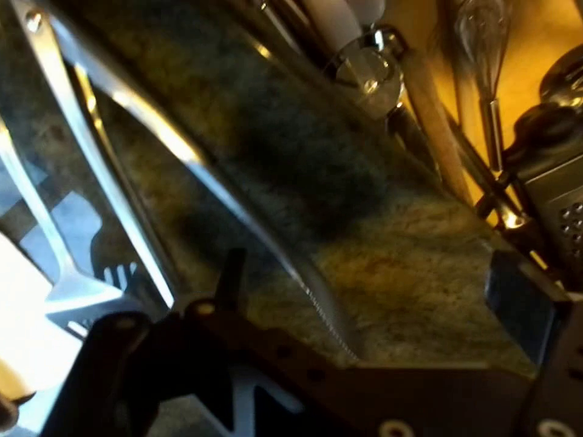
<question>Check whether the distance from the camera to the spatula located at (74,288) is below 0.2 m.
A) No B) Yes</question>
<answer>A</answer>
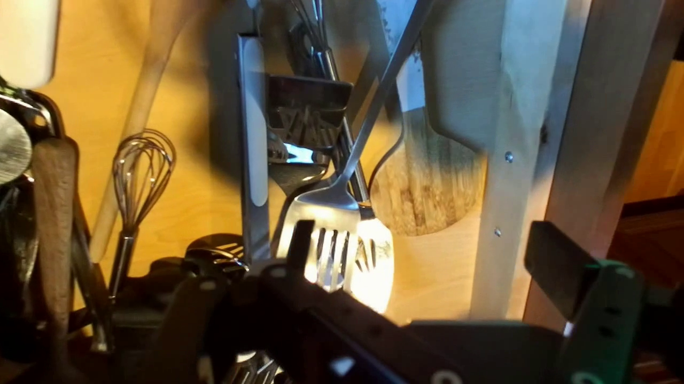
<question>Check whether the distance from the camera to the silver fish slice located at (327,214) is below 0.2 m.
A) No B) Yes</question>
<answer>A</answer>
